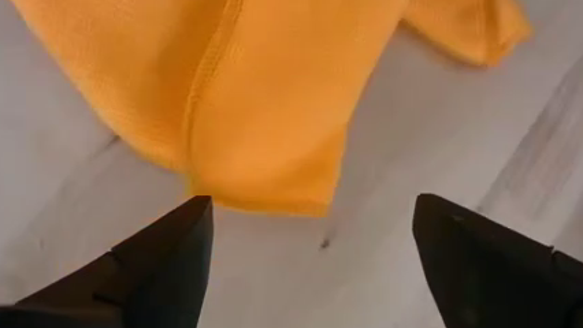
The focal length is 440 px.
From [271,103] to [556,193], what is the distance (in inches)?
6.27

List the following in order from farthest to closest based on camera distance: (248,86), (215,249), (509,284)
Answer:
(215,249) > (248,86) > (509,284)

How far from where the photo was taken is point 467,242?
8.4cm

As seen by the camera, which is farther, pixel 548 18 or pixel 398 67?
pixel 548 18

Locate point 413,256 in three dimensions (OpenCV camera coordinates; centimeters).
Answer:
(5.3, 4.0, 19.7)

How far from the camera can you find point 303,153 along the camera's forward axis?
149 millimetres

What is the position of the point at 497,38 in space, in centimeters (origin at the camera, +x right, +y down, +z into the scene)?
(8.7, -5.3, 18.7)

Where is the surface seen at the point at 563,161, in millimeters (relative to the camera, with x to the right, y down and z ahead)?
(132, -1, 221)

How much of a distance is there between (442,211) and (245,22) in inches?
3.38

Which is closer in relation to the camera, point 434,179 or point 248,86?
point 248,86

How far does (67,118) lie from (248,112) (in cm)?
6.3

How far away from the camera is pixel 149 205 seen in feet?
0.521

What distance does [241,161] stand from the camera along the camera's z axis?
144 millimetres

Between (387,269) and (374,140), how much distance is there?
5.6cm

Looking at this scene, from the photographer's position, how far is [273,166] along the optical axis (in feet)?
0.484

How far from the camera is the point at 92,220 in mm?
153

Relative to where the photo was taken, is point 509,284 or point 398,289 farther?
point 398,289

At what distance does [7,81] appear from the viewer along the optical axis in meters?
0.141

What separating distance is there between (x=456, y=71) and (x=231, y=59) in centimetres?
10.8

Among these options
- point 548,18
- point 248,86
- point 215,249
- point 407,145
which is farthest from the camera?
point 548,18

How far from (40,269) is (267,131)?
0.091m

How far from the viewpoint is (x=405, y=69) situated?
0.189m

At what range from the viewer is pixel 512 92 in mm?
208
